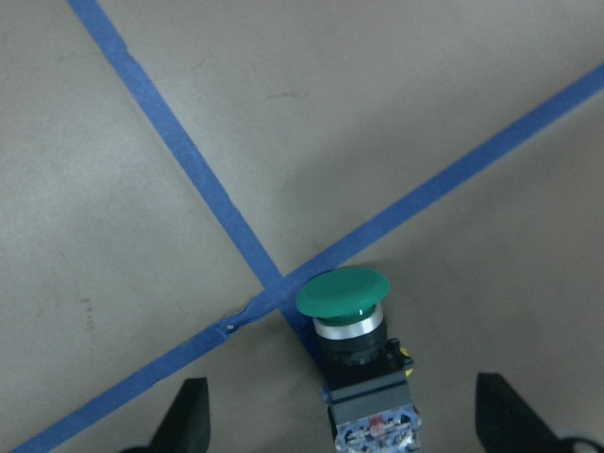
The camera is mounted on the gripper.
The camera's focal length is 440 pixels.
In the gripper frame, what is the left/right and up/down move toward the green-capped button?
[A] right: 0.003 m, then up: 0.029 m
[B] right: 0.003 m, then down: 0.029 m
A
Give me the range from the camera to the green-capped button.
[A] 0.474 m
[B] 0.173 m
[C] 0.104 m
[D] 0.286 m
B
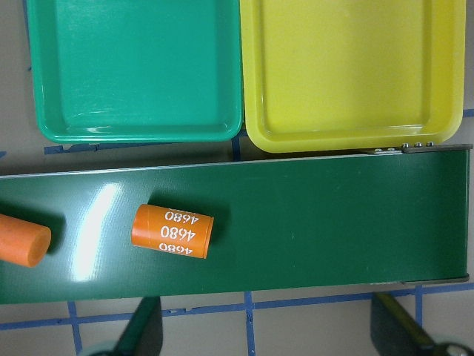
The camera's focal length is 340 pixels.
Give me the range from the camera to the plain orange cylinder @ [25, 240].
[A] 0.201 m
[B] 0.370 m
B
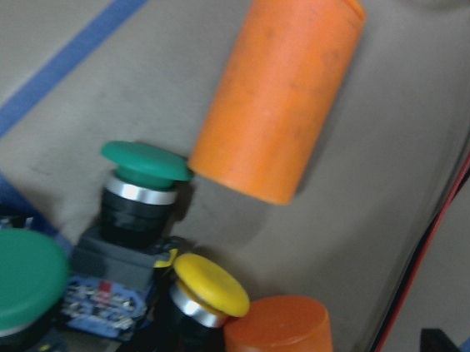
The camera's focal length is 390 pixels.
Give me the range from the camera to the green-capped button @ [148, 166].
[A] 0.148 m
[B] 0.085 m
[C] 0.049 m
[D] 0.258 m
A
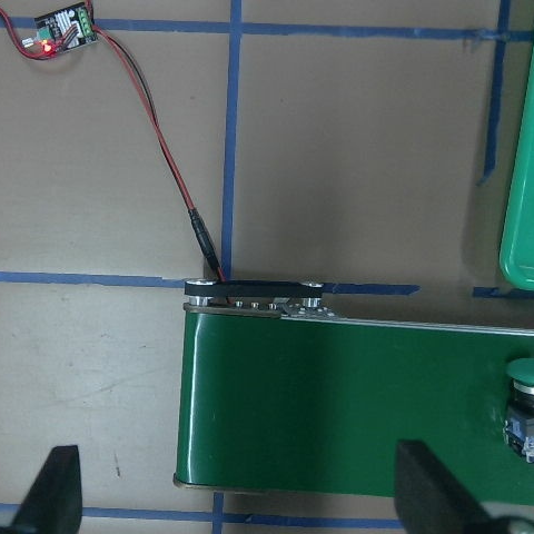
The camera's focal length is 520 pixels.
Give me the range from the camera to the green-capped button.
[A] 0.427 m
[B] 0.840 m
A
